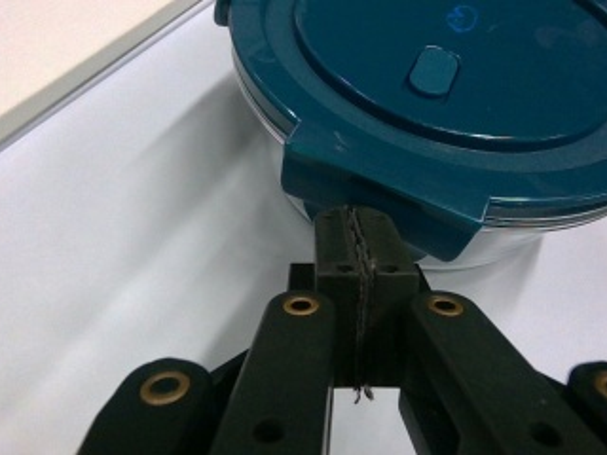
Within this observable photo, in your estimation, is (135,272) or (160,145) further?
(160,145)

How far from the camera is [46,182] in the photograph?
0.17 metres

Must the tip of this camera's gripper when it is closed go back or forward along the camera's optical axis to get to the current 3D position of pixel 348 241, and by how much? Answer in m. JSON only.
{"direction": "back", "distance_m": 0.030}

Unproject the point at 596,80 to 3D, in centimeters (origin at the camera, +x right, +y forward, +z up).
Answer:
(8.4, 11.6, 4.2)

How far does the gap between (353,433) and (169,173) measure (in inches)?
4.87

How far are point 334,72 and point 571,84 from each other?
69 millimetres

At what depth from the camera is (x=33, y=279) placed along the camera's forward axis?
14.6 cm

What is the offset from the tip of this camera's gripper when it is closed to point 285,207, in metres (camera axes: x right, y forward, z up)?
(-0.019, 0.059, 0.016)

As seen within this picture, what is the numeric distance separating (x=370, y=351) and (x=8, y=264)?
138 mm

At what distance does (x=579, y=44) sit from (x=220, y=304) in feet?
0.48

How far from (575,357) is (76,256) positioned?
0.611ft

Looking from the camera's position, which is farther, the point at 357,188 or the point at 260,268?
the point at 260,268

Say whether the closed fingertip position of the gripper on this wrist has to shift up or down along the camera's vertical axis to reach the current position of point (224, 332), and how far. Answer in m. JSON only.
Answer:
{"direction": "down", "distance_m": 0.029}

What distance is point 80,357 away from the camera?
13.3cm

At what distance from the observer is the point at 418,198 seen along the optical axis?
8.6 cm

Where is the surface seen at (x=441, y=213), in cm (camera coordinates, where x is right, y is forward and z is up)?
(2.9, 8.6, 0.3)

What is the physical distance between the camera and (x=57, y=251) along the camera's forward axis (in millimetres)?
153

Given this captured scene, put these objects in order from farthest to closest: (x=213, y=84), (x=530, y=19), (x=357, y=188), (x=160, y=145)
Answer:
(x=213, y=84)
(x=160, y=145)
(x=530, y=19)
(x=357, y=188)

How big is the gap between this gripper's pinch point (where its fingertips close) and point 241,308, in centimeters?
5.2

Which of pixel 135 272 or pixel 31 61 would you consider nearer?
pixel 135 272

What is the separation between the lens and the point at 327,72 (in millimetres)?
101

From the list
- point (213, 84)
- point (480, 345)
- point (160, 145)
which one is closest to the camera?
point (480, 345)

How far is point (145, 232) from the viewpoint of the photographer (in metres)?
0.16

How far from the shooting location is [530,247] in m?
0.17

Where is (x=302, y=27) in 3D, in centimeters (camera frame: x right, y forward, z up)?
(0.0, 11.1, 5.4)

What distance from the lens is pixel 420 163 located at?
0.300 ft

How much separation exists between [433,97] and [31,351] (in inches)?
5.63
